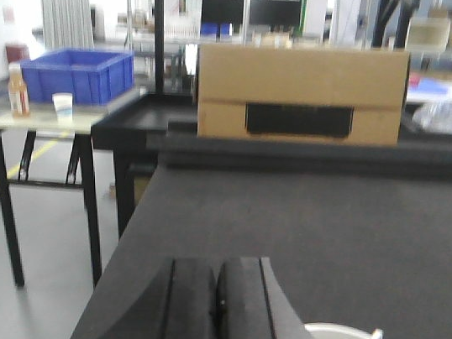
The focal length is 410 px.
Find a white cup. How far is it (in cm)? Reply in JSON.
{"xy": [62, 101], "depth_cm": 143.7}
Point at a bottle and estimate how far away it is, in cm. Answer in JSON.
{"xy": [18, 88], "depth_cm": 142.3}
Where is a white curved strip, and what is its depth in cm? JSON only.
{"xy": [339, 336], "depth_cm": 48.1}
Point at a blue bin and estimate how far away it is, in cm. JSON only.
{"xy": [96, 75], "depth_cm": 149.4}
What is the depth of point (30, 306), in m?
1.58
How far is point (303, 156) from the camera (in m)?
0.95
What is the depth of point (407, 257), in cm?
65.9
